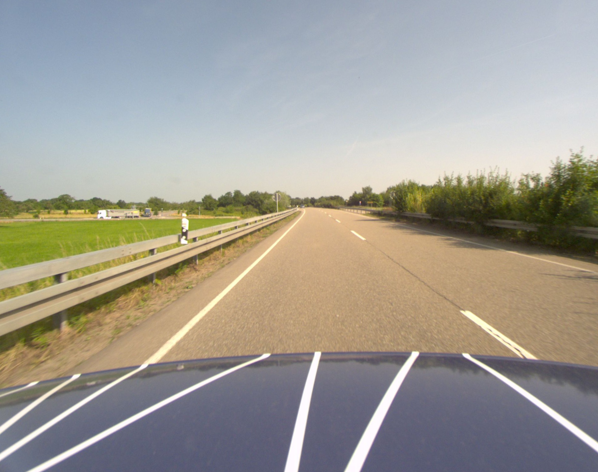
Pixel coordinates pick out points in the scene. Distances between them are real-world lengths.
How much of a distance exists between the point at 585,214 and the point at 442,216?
7.76m

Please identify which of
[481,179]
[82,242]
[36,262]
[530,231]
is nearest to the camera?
[530,231]

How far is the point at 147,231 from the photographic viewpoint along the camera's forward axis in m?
72.2

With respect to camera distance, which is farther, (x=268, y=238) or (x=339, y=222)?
(x=339, y=222)

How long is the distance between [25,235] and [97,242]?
82.4ft

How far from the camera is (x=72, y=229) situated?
74447mm

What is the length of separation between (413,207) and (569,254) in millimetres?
12987

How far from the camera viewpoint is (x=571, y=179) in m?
7.59

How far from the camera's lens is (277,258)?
9.27m

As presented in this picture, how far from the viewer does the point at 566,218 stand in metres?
7.74

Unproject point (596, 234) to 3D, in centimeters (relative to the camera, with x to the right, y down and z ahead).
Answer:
(771, -3, 695)

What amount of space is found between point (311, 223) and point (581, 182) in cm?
1847

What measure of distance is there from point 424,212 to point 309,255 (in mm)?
14136

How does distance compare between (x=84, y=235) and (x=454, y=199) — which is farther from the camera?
(x=84, y=235)

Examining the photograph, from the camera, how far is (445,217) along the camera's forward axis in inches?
595

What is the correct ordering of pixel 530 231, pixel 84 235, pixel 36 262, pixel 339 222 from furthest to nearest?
pixel 84 235, pixel 36 262, pixel 339 222, pixel 530 231

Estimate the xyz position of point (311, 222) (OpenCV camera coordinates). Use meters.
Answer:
(1.28, -1.28, 25.89)

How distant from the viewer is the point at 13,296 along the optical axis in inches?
128

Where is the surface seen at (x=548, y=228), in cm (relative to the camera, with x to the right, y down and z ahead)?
(755, -22, 822)

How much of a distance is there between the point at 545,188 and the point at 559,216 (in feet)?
4.67

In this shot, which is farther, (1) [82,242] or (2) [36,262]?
(1) [82,242]

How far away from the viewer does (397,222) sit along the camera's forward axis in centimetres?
2142

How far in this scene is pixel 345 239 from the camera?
509 inches
